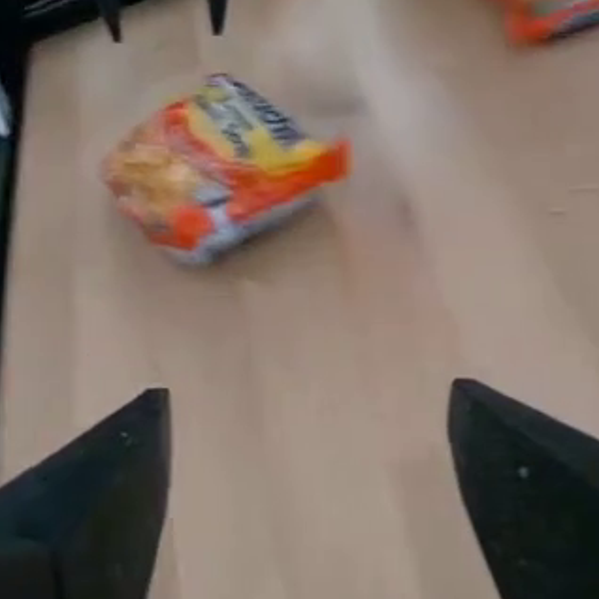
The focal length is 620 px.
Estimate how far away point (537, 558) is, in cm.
7.8
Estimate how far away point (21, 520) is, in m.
0.062
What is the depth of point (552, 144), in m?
0.307
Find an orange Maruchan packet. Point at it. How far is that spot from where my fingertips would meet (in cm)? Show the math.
Where the fingertips would meet: at (309, 419), depth ≈ 10.9 cm
Orange Maruchan packet: at (213, 172), depth ≈ 30.8 cm
Forward = object depth − fingertip depth = 30.8 − 10.9 = 19.9 cm
Right of the fingertips ≈ -2.8 cm
Down from the fingertips ≈ -9.0 cm
Total distance = √(forward² + right² + down²) = √(19.9² + (-2.8)² + (-9.0)²) = 22.0 cm
